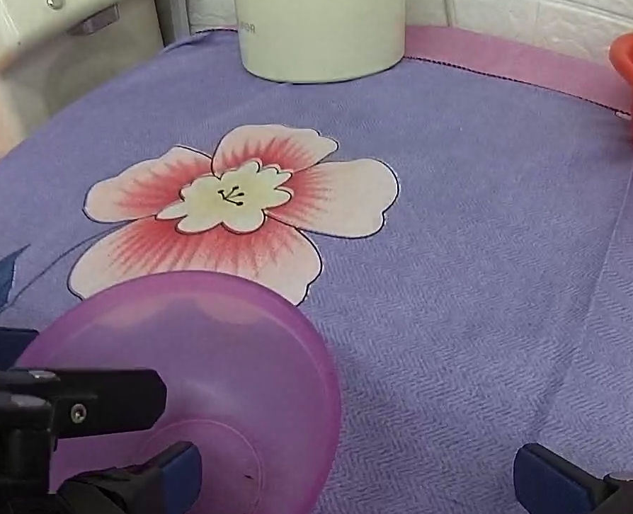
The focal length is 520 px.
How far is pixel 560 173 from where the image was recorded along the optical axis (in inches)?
10.28

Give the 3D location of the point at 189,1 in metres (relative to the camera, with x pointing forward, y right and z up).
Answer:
(0.544, -0.149, 0.295)

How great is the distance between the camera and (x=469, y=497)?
0.464 feet

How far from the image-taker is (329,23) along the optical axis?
0.341 m

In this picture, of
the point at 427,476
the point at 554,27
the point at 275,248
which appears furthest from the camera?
the point at 554,27

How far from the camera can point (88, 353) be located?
0.502ft

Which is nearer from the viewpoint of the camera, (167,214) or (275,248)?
(275,248)

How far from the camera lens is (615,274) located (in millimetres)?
204

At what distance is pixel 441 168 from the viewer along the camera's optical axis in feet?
0.880

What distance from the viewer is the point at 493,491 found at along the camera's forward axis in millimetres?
141

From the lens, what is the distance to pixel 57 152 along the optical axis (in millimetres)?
332

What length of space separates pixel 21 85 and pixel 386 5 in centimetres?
34.7

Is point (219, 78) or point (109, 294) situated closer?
point (109, 294)

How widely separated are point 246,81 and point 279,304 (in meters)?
0.276

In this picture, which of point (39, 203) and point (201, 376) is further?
point (39, 203)

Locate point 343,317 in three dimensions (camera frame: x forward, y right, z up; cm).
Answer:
(19.9, 1.0, -2.3)

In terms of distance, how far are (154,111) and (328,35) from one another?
13.3 centimetres

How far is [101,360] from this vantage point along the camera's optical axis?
0.508 ft

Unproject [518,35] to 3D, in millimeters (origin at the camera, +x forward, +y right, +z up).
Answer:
(390, 163, 190)

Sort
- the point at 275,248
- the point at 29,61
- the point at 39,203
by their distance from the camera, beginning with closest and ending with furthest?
1. the point at 275,248
2. the point at 39,203
3. the point at 29,61

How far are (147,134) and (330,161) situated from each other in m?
0.132

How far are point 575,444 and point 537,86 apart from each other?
28.4 centimetres

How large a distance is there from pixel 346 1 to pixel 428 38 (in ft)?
0.342
